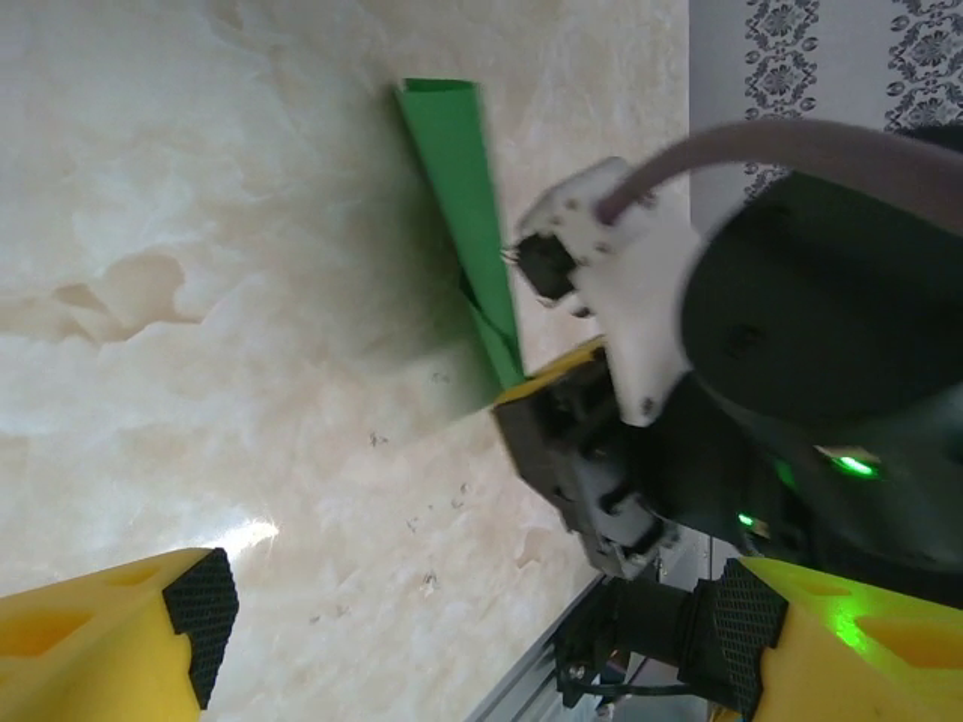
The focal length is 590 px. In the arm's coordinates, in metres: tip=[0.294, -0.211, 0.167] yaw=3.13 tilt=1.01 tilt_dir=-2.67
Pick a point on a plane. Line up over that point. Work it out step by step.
Plane: pixel (459, 196)
Spot straight below the gripper: (73, 459)
Error right in the picture: about 0.135 m
Error up in the picture: about 0.101 m
Picture right, in the arm's axes = (cos(yaw), sin(yaw)) = (cos(3.13), sin(3.13)) = (-1.000, 0.012)
Picture up, in the arm's axes = (-sin(yaw), cos(yaw)) = (-0.012, -1.000)
Move = error right * picture right + error up * picture up = 0.135 * (-1.000, 0.012) + 0.101 * (-0.012, -1.000) = (-0.136, -0.099) m
New position = tip + move = (0.294, -0.211) + (-0.136, -0.099) = (0.158, -0.310) m
Length of the move = sqrt((-0.136)^2 + (-0.099)^2) = 0.168 m
Lined up before moving (within 0.02 m)? 0.168 >= 0.02, so no
